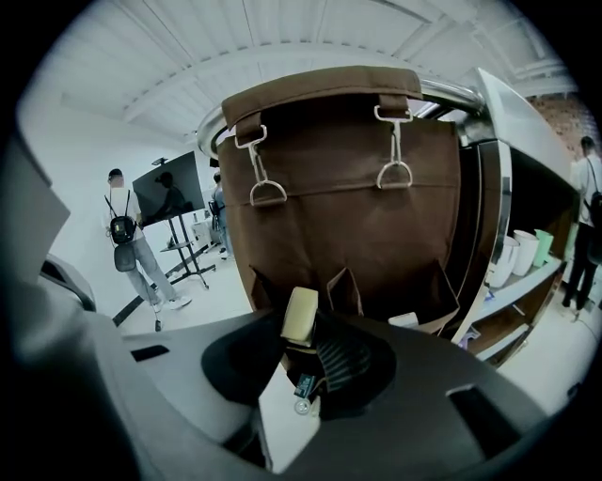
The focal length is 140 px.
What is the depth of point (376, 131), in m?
0.083
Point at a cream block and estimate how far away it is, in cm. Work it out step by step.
Position in the image: (301, 313)
Opposite edges: (285, 313), (314, 319)
Size in pixels = √((314 - 285)² + (319 - 313)²) = 30 px
Actual size ≈ 1.7 cm
Depth = focal length × actual size / size in pixels = 140 × 1.7 / 30 = 7.9 cm
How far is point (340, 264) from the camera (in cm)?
14.1
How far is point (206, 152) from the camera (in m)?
0.142
